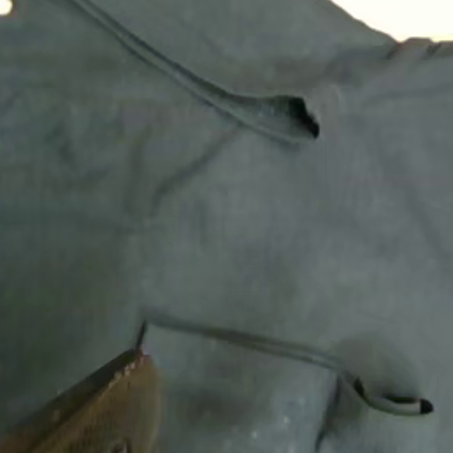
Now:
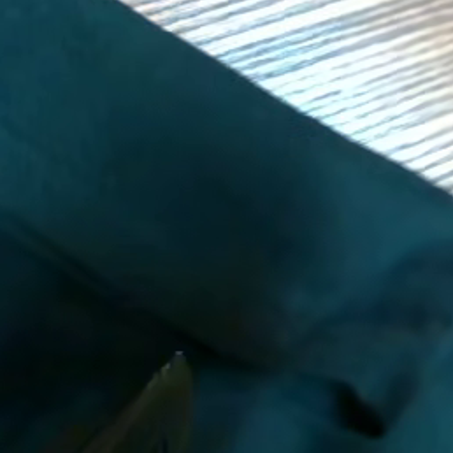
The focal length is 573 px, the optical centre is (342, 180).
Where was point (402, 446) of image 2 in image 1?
[319, 169]
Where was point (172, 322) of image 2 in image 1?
[185, 69]
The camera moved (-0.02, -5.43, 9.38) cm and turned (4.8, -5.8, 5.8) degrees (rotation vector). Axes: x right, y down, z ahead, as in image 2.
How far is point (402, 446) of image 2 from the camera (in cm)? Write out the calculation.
Match in image 1: (319, 169)
Lens distortion: small
Corrected for the turn = (319, 169) rotated by (-4.8, 5.8, -5.8) degrees = (378, 216)
Disparity in y = 216 - 446 = -230 px
Pixels from centre = 216 - 180 = 36 px
Depth = (focal length * move down - pixels from centre * move ahead) / disparity = (573 * (-5.43) - 36 * 9.38) / (-230) = (-3111.39 - 337.68) / (-230) = -3449.07 / (-230) = 15.0 cm
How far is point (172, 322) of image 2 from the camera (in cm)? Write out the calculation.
Match in image 1: (185, 69)
Lens distortion: small
Corrected for the turn = (185, 69) rotated by (-4.8, 5.8, -5.8) degrees = (240, 133)
Disparity in y = 133 - 322 = -189 px
Pixels from centre = 133 - 180 = -47 px
Depth = (focal length * move down - pixels from centre * move ahead) / disparity = (573 * (-5.43) - (-47) * 9.38) / (-189) = (-3111.39 - (-440.86)) / (-189) = -2670.53 / (-189) = 14.1 cm
